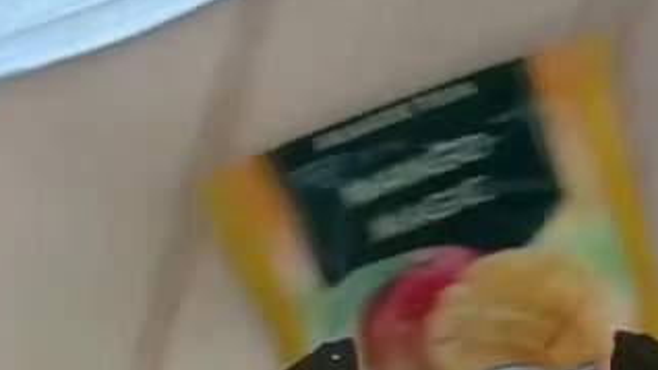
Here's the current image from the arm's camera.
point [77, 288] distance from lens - 11.6cm
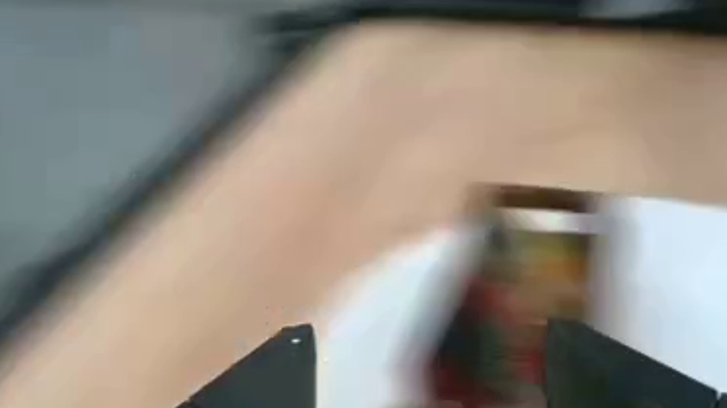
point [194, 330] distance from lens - 41.5cm
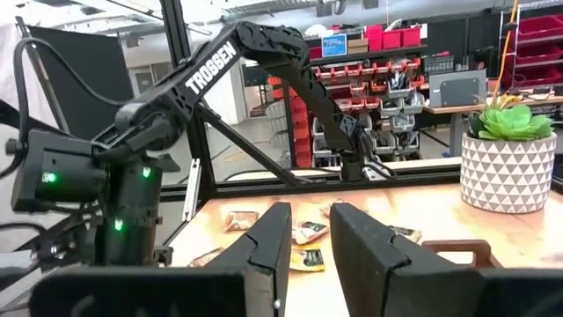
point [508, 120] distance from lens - 46.1cm
